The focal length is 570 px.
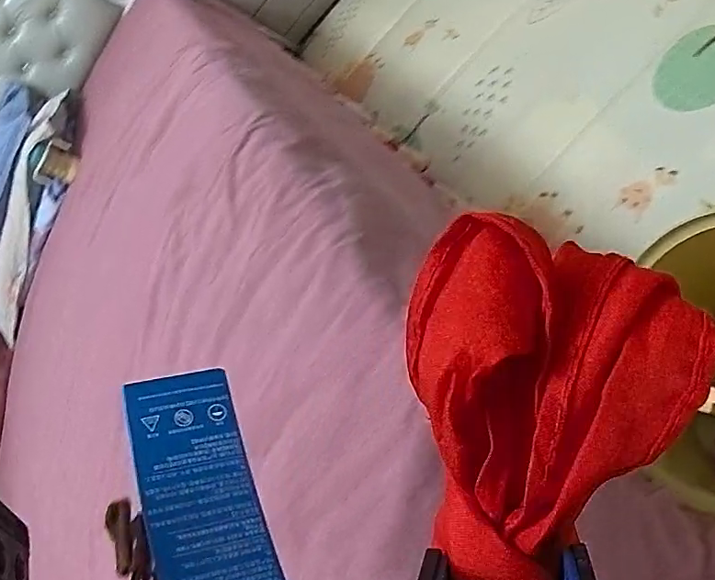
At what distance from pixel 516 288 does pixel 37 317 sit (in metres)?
1.41

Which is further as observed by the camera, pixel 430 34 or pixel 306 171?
pixel 430 34

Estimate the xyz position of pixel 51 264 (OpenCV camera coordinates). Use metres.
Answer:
(-0.748, -0.102, 1.235)

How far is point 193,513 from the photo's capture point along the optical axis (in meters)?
0.18

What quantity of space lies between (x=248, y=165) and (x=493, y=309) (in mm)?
490

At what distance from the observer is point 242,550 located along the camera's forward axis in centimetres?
17.3

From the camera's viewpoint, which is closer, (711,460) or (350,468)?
(350,468)

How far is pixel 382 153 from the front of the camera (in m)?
0.71

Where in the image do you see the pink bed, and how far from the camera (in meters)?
(210, 210), 0.573 meters

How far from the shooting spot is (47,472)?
91.7 centimetres

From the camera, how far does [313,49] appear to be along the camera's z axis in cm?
157.1

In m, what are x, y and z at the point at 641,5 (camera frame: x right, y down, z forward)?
(0.459, -0.551, 0.850)

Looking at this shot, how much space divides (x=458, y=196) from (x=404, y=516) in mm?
775

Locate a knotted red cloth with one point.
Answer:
(551,376)

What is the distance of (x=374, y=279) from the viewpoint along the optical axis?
15.55 inches

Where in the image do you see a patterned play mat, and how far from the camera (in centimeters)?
(688,36), 76.7 centimeters

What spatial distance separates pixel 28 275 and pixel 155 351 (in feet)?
3.74

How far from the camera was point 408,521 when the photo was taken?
0.29 meters

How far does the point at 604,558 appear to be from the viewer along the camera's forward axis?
237mm

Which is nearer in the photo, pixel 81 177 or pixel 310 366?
pixel 310 366
